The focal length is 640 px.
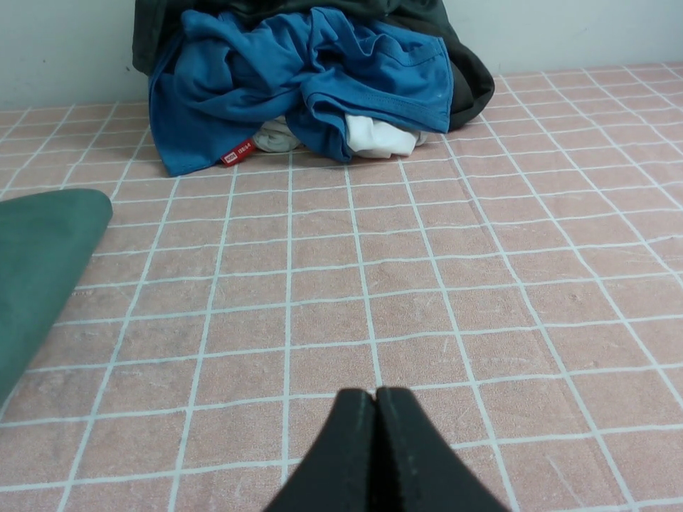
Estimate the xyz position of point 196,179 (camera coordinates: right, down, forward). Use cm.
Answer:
(-12.3, -6.5, 55.2)

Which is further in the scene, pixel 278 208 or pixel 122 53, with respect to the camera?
pixel 122 53

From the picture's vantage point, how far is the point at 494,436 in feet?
0.982

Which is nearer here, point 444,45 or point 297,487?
point 297,487

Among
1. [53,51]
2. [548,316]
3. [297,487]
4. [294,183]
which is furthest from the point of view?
[53,51]

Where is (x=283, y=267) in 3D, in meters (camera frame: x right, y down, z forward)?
(-0.039, 0.007, 0.435)

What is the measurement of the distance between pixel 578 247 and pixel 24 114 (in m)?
0.585

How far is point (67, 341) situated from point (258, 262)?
0.128m

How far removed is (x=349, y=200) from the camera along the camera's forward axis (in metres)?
0.513

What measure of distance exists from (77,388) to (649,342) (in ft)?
1.020

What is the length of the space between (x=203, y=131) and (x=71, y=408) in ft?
0.961

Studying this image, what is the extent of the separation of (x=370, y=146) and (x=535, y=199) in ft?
0.471

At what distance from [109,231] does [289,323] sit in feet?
0.595

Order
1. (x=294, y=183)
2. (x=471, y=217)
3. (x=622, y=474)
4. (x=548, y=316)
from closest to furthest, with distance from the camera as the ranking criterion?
(x=622, y=474) < (x=548, y=316) < (x=471, y=217) < (x=294, y=183)

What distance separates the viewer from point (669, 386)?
1.067 feet

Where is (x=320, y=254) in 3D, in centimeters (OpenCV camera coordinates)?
(-1.4, -0.1, 44.5)

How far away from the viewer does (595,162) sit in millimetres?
557

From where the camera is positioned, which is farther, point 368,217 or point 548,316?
point 368,217

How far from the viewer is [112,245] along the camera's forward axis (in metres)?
0.466

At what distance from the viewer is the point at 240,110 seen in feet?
1.784

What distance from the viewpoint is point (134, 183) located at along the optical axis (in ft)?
1.803

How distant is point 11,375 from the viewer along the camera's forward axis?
32.7cm

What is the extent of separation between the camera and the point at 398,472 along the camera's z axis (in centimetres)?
8.5
